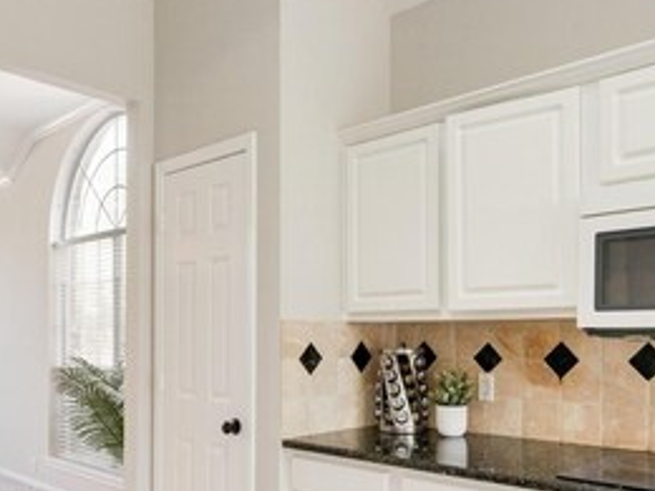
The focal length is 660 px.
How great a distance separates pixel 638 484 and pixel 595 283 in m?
0.63

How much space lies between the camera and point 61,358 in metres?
5.43

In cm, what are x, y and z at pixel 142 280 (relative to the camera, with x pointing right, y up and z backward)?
(-89, -19, -327)

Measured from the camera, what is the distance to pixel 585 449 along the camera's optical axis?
7.56 feet

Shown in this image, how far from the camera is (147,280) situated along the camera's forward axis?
10.7ft

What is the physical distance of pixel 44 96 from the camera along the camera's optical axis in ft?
17.0

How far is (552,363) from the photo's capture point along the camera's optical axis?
2531mm

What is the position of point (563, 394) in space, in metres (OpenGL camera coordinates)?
(0.92, -0.59, -2.48)

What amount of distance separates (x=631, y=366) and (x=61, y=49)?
274 cm

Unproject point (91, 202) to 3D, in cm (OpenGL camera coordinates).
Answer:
(-184, 29, -545)

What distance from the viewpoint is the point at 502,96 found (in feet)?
7.95

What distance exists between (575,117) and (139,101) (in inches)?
82.5

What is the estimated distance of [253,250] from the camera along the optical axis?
2.76 metres

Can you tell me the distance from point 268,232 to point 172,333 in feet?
2.58

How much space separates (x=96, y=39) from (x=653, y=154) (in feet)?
8.18

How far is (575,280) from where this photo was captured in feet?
7.03

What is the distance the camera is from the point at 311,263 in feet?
9.14

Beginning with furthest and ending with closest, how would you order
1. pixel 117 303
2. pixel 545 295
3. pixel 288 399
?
1. pixel 117 303
2. pixel 288 399
3. pixel 545 295

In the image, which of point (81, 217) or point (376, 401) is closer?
point (376, 401)

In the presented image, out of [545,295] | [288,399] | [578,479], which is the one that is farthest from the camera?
[288,399]

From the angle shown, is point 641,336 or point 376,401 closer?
point 641,336

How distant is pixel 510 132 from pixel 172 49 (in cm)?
177

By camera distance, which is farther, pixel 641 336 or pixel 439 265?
pixel 439 265
